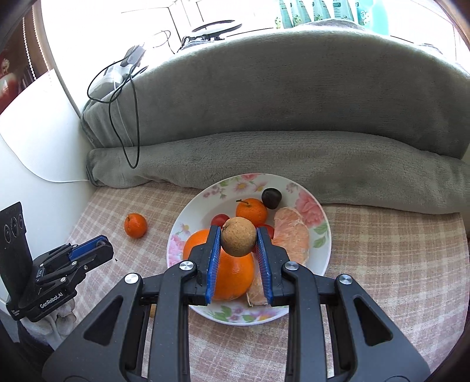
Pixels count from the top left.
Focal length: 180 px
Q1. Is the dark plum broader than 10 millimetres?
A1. yes

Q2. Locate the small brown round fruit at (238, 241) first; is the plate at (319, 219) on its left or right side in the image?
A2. right

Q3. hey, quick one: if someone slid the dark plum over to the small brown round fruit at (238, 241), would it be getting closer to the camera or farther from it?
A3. closer

